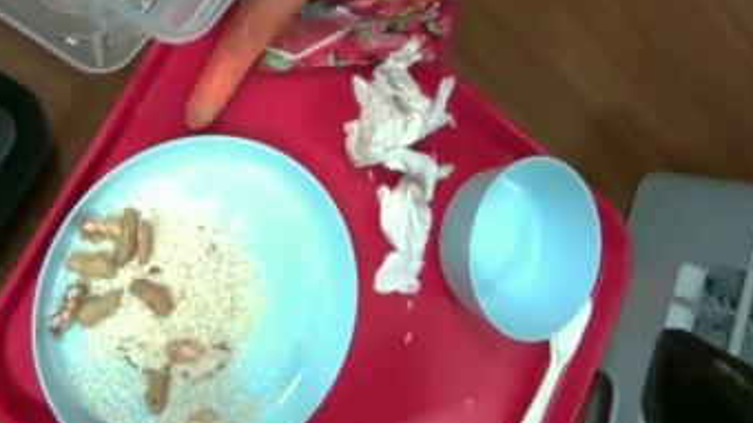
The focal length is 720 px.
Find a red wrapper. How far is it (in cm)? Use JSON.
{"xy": [348, 32], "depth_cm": 43.6}
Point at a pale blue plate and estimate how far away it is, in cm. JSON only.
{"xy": [220, 173], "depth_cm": 40.3}
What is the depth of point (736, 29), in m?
0.661
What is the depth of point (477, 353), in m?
0.499
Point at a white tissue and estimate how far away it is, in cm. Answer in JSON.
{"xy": [401, 114], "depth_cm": 44.9}
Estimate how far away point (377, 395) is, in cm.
45.9
